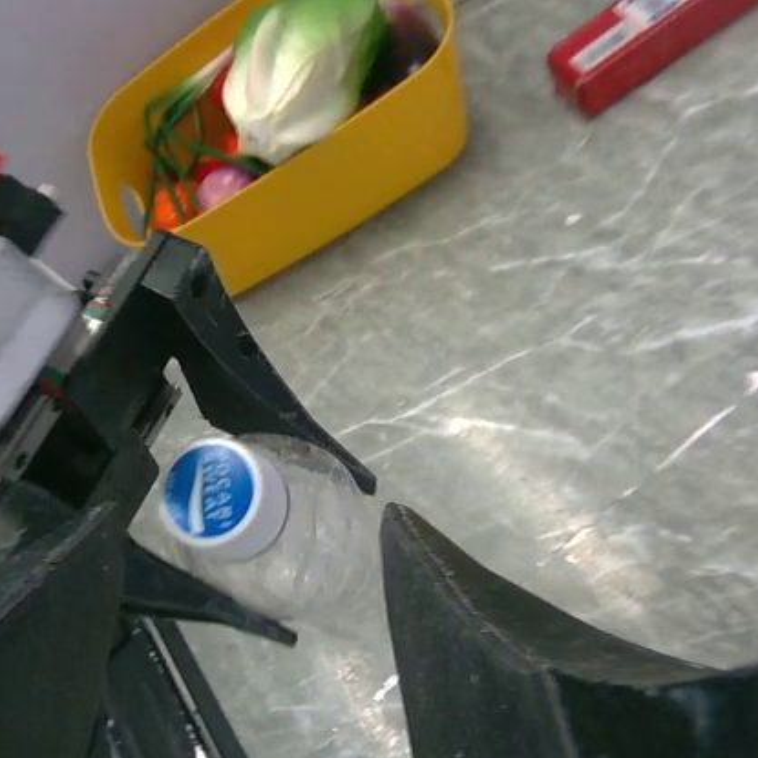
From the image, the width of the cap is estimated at 3 cm.
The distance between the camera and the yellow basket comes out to 54 cm.
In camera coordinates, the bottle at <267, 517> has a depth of 19 cm.
